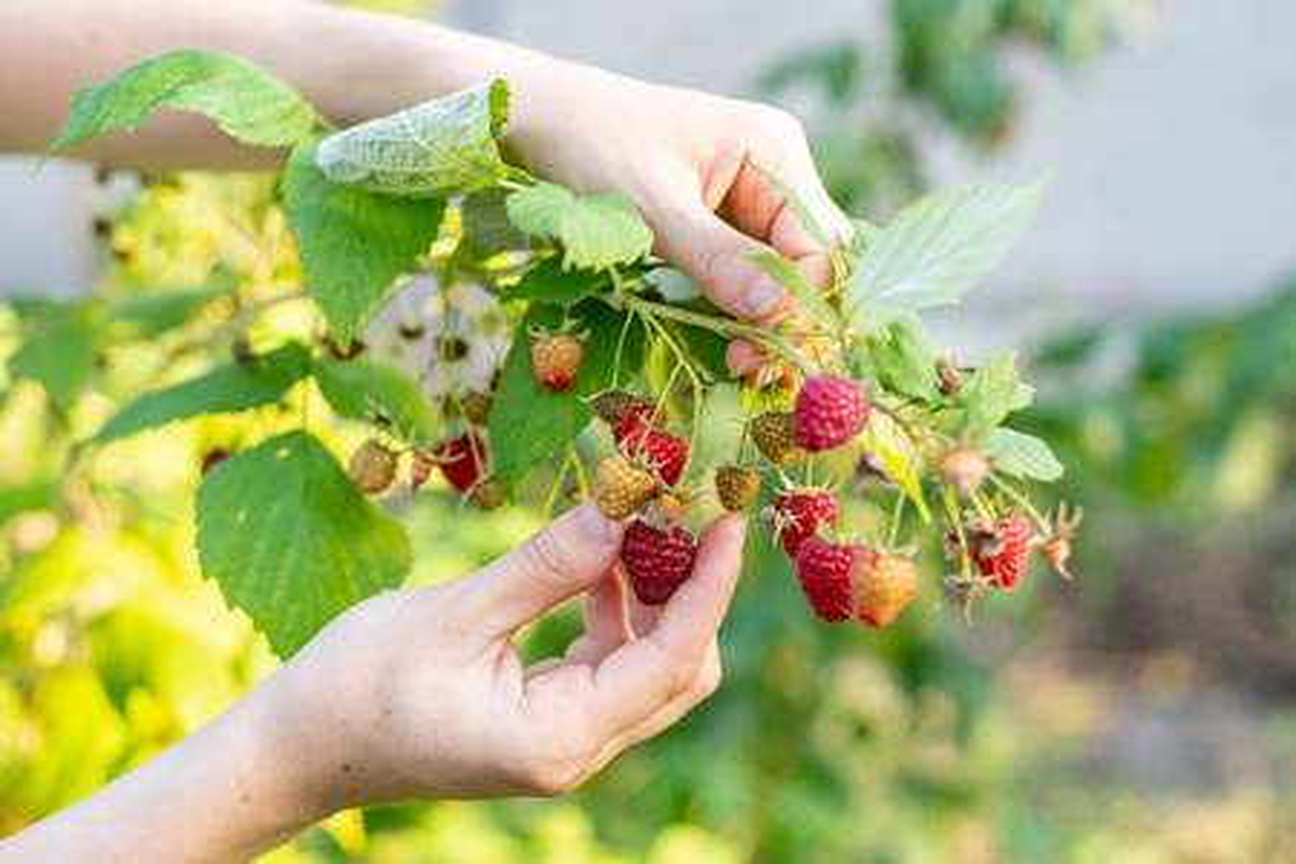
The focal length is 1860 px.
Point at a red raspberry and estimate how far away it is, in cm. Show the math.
Pixel: (658, 560)
Edges: (655, 603), (658, 528)
Span in pixels = √((658 - 655)² + (603 - 528)²) = 75 px
True span ≈ 2.1 cm
Distance from the camera = focal length × true span / span in pixels = 1860 × 2.1 / 75 = 52.1 cm
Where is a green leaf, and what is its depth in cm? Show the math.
Pixel: (191, 93)
Edges: (73, 102), (306, 102)
Span in pixels = 306 - 73 = 233 px
True span ≈ 6.6 cm
Distance from the camera = focal length × true span / span in pixels = 1860 × 6.6 / 233 = 52.7 cm
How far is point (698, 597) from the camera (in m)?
0.518
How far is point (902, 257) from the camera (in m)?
0.449
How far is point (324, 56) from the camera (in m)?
0.602
